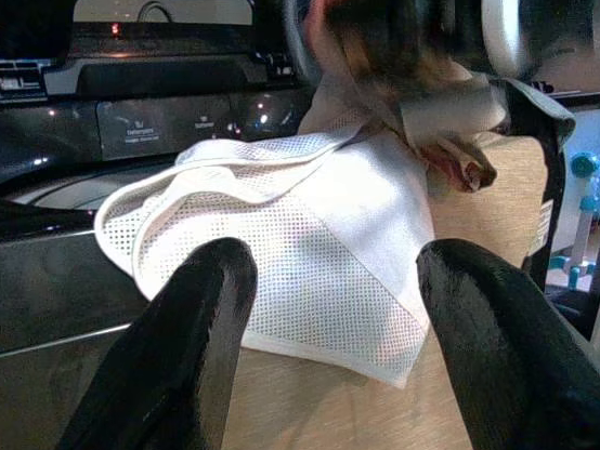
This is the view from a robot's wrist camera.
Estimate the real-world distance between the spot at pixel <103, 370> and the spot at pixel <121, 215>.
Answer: 141 mm
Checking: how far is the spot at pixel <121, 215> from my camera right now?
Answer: 195 mm
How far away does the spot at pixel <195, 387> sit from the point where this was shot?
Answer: 63 mm
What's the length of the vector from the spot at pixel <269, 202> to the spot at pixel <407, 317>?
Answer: 117 mm
